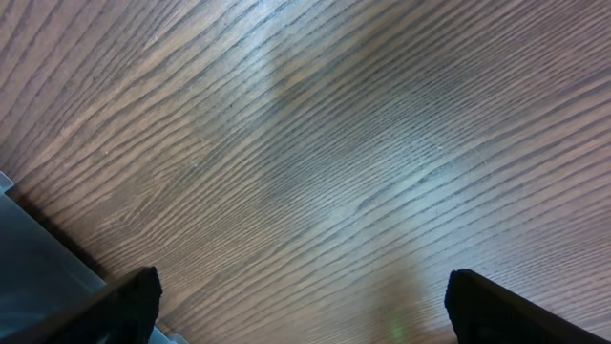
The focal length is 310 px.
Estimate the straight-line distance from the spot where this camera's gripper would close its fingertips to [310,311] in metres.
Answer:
0.217

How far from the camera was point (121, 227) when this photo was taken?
10.16 inches

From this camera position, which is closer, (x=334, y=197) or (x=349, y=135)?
(x=349, y=135)

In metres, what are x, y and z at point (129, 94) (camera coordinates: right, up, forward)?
(-0.112, 0.050, 0.200)

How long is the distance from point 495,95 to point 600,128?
2.70 inches

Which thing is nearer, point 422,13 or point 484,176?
point 422,13

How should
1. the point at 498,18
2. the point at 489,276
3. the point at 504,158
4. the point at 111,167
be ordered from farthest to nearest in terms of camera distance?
the point at 489,276 → the point at 111,167 → the point at 504,158 → the point at 498,18

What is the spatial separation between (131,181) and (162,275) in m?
0.102

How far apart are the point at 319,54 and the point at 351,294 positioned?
0.204m

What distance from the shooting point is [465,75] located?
177 mm

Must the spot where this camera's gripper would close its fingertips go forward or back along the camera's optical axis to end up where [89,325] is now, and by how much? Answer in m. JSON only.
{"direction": "back", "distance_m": 0.029}

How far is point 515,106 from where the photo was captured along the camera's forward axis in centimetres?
18.3

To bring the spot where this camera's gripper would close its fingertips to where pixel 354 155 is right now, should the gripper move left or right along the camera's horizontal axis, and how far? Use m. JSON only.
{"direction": "right", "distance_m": 0.035}

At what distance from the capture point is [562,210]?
21.4 centimetres

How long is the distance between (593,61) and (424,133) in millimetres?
93

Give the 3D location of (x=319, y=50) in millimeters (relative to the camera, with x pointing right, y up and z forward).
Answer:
(10, 69, 177)

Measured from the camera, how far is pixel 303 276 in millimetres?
268

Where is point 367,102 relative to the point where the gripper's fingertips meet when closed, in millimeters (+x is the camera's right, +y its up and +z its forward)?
(40, 76, 95)

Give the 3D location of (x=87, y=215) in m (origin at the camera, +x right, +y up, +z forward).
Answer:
(-0.179, -0.037, 0.255)

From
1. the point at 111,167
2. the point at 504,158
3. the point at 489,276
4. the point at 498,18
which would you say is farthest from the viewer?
the point at 489,276

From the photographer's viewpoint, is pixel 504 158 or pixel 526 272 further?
pixel 526 272

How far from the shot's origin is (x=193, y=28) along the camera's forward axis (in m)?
0.177

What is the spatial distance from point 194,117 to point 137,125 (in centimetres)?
4.2

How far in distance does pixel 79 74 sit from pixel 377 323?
0.311 meters

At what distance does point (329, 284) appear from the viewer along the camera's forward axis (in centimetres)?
27.0

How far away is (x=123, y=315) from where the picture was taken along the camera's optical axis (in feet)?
0.254

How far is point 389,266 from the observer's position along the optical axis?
9.99 inches
